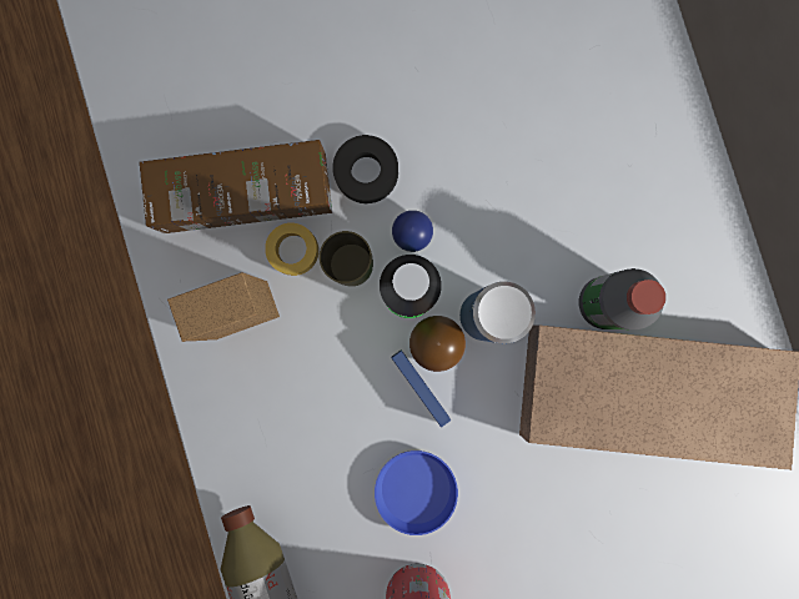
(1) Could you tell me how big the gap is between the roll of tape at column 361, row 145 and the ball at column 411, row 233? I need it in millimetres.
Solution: 27
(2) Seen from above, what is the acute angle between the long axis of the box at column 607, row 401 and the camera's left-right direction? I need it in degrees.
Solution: 6
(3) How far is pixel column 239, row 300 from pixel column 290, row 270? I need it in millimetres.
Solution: 100
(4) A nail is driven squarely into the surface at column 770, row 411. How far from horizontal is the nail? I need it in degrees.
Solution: 90
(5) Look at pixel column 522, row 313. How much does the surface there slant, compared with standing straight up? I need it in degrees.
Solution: 90
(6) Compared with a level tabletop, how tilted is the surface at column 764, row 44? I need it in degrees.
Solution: 90
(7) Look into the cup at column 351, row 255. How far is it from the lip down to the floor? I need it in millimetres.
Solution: 71
